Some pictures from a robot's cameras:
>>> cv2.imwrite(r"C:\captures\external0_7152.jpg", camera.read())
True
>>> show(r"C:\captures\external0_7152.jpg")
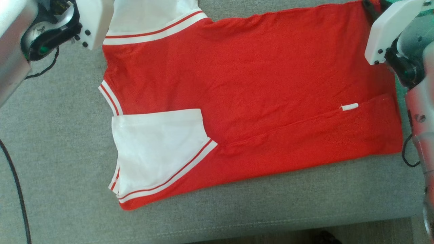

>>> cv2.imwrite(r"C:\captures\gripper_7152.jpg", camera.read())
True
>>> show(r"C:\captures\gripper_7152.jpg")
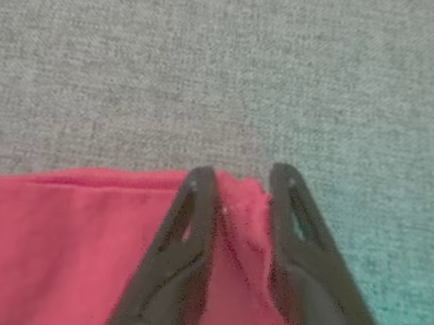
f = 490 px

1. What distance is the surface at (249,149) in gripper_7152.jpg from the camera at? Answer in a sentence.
Its depth is about 10.9 cm.
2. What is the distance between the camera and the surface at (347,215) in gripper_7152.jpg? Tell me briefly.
Roughly 10.5 cm.
